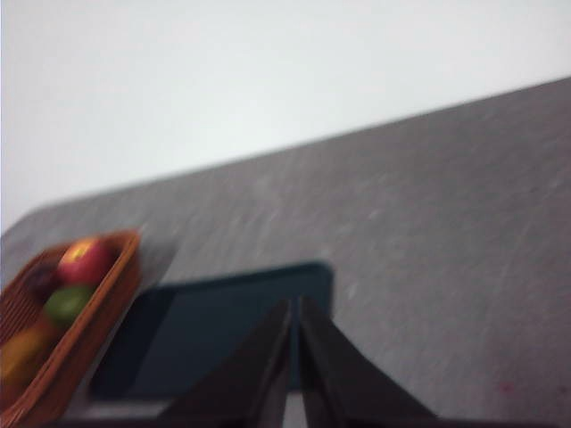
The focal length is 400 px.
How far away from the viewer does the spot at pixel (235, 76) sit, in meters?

approximately 0.733 m

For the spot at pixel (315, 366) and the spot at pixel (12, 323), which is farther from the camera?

the spot at pixel (12, 323)

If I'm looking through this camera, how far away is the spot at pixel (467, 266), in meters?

approximately 0.412 m

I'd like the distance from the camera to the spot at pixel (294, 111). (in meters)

approximately 0.755 m

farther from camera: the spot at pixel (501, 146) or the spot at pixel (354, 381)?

the spot at pixel (501, 146)

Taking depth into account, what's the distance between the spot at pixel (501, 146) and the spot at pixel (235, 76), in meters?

approximately 0.457 m

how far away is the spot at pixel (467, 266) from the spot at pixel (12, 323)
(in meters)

approximately 0.574 m

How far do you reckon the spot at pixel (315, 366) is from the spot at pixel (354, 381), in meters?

approximately 0.013 m

